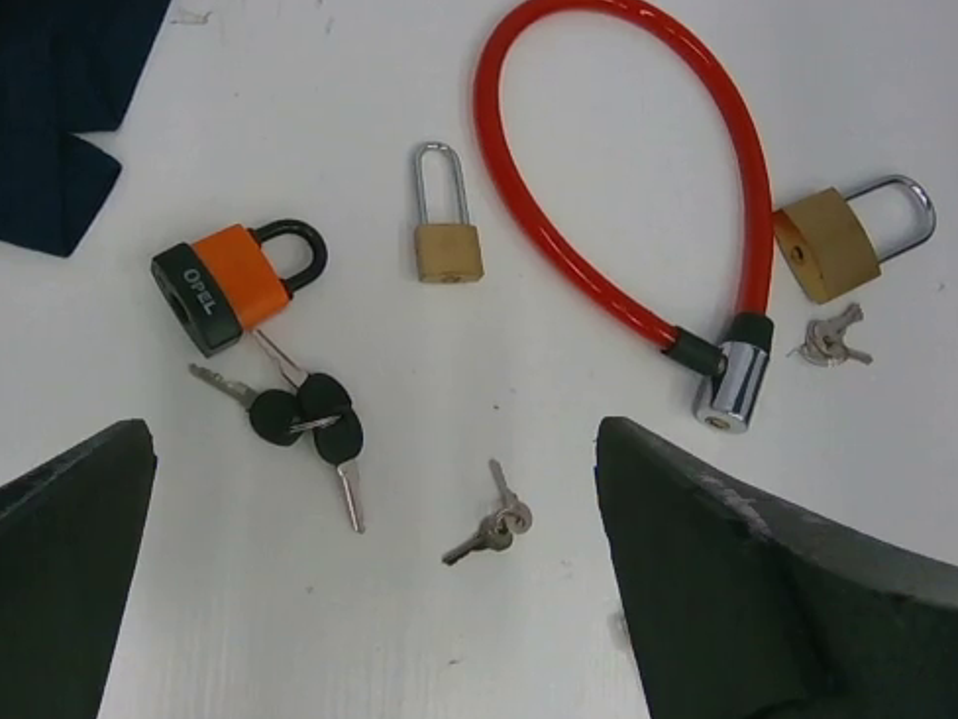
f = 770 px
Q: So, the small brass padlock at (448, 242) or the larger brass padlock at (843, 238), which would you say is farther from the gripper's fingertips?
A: The larger brass padlock.
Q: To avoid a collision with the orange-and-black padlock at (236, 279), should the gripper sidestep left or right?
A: Right.
